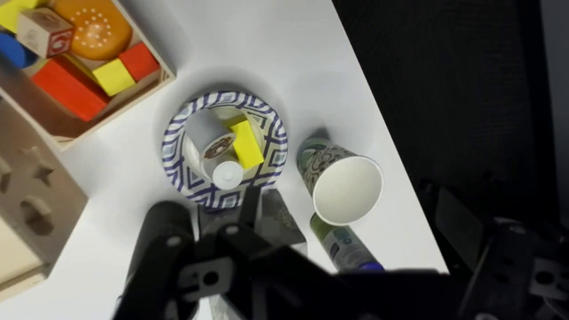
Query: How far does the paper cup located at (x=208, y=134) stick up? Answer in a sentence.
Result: The paper cup located at (x=208, y=134) rises 2.5 inches from the table.
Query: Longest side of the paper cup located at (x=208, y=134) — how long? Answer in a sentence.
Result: Physically, the paper cup located at (x=208, y=134) is about 2.2 inches in length.
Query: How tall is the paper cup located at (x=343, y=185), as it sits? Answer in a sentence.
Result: As it sits, the paper cup located at (x=343, y=185) is 4.2 inches tall.
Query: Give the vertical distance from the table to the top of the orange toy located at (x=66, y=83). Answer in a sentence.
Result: Measured up from the table, the highest point of the orange toy located at (x=66, y=83) is at 1.8 inches.
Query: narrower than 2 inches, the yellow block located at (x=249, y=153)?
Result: yep
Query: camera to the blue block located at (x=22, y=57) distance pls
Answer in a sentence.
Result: In this image, the depth of the blue block located at (x=22, y=57) is roughly 12.2 inches.
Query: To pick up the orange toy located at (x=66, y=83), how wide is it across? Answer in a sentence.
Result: To fit around the orange toy located at (x=66, y=83), the fingers should spread 1.4 inches.
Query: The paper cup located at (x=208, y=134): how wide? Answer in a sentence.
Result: The span of the paper cup located at (x=208, y=134) from edge to edge is 1.6 inches.
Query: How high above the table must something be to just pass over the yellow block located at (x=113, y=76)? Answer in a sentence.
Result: The top of the yellow block located at (x=113, y=76) is 1.3 inches above the table.
